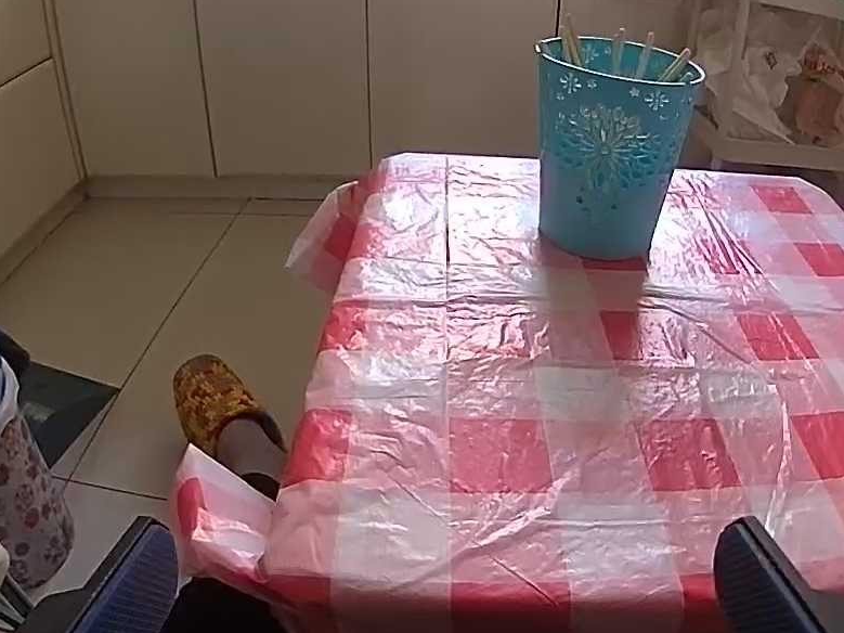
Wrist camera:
Would you mind estimating how wide the blue bucket is? (in inches)
approx. 4.5 in
camera to the table distance pls
(in inches)
approx. 13.9 in
Looking at this photo, what's the depth of the blue bucket? (in inches)
approx. 18.5 in
